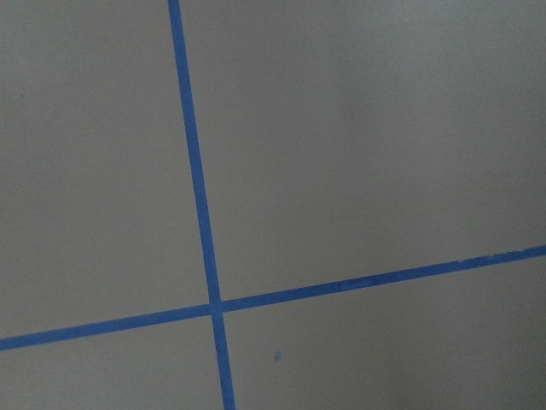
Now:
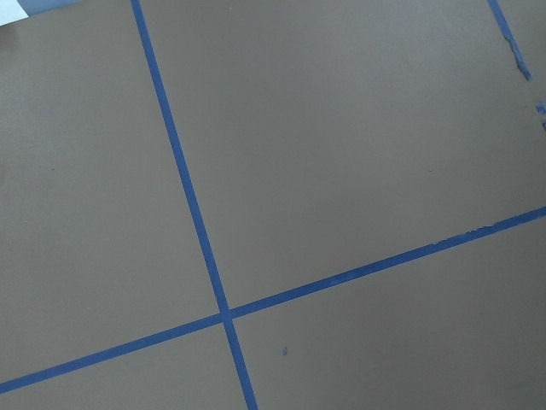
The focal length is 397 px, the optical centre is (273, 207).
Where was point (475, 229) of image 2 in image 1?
[505, 252]
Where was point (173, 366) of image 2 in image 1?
[146, 357]
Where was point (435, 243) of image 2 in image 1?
[461, 260]
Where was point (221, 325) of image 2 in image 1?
[209, 317]
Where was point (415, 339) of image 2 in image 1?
[420, 361]
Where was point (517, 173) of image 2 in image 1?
out of view
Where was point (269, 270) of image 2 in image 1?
[274, 263]
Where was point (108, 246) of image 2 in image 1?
[83, 204]
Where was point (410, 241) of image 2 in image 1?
[435, 254]
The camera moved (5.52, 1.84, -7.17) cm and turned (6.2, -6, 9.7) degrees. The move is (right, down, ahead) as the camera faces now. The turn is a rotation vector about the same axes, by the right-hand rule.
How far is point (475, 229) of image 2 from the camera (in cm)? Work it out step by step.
Match in image 1: (505, 252)
Lens distortion: small
Corrected for the turn = (505, 252) rotated by (-6.2, 6, -9.7) degrees = (577, 254)
Disparity in x = 577 - 475 = 102 px
Pixels from centre = 577 - 273 = 304 px
Depth = (focal length · move right - pixels from centre · move ahead) / disparity = (397 · 5.52 - 304 · (-7.17)) / 102 = (2191.44 - (-2179.68)) / 102 = 4371.12 / 102 = 42.9 cm
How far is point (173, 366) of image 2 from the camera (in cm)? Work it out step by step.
Match in image 1: (146, 357)
Lens distortion: small
Corrected for the turn = (146, 357) rotated by (-6.2, 6, -9.7) degrees = (216, 420)
Disparity in y = 420 - 366 = 54 px
Pixels from centre = 420 - 207 = 213 px
Depth = (focal length · move down - pixels from centre · move ahead) / disparity = (397 · 1.84 - 213 · (-7.17)) / 54 = (730.48 - (-1527.21)) / 54 = 2257.69 / 54 = 41.8 cm
